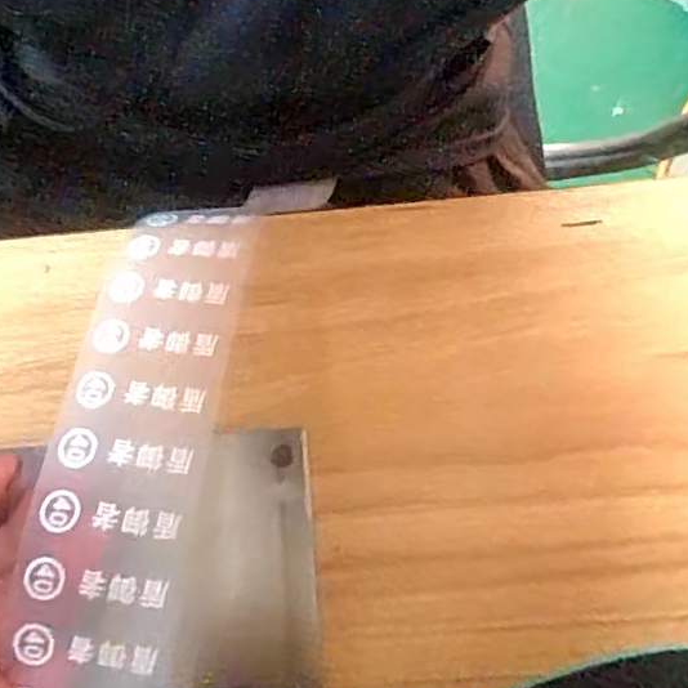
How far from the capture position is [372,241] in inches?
9.22

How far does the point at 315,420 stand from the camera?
0.228 m

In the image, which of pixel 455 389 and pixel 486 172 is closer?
pixel 455 389

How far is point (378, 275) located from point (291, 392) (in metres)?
0.046

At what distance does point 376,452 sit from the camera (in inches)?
9.01

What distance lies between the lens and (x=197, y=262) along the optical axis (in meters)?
0.219

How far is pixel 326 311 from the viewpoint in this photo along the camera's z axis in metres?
0.232

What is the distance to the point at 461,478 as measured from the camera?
0.229m

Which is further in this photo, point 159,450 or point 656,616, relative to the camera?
point 656,616

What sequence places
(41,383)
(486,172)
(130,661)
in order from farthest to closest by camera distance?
(486,172), (41,383), (130,661)

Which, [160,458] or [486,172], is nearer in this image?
[160,458]

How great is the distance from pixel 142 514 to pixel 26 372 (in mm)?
68

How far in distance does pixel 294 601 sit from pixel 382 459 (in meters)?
0.048

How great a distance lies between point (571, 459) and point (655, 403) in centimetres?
3.2

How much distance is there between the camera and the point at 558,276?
0.762ft

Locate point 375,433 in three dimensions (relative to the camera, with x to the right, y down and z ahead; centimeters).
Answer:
(0.9, 2.6, 22.9)

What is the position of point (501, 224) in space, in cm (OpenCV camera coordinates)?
(5.1, -4.0, 23.5)

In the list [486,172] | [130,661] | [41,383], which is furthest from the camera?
[486,172]

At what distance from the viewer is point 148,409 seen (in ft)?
0.660

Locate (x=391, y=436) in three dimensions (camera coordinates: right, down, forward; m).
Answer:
(0.014, 0.027, 0.229)

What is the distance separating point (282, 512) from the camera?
22.2cm

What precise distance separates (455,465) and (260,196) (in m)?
0.174
